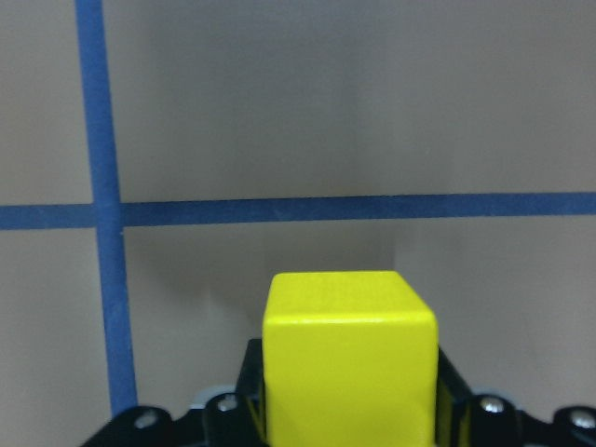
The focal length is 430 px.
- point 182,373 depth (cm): 19
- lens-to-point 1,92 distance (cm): 17
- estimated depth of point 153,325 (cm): 18
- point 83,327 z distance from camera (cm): 18
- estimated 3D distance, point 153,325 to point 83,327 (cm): 3
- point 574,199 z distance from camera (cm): 19
